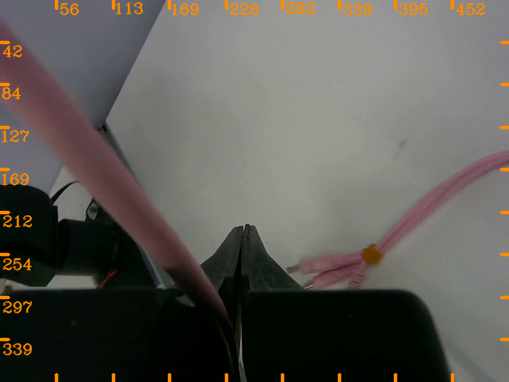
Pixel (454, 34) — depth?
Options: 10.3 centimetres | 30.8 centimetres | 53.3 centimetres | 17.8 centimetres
17.8 centimetres
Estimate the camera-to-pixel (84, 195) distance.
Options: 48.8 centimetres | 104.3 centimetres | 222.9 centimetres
48.8 centimetres
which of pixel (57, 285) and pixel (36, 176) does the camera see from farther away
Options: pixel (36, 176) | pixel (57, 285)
pixel (36, 176)
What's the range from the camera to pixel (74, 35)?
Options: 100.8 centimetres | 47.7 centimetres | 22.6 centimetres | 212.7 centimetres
47.7 centimetres
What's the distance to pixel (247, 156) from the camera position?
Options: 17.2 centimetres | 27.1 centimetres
27.1 centimetres
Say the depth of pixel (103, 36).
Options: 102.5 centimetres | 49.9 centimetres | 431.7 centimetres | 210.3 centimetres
49.9 centimetres
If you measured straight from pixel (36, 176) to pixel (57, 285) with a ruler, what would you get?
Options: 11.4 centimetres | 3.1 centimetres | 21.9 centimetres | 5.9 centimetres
21.9 centimetres
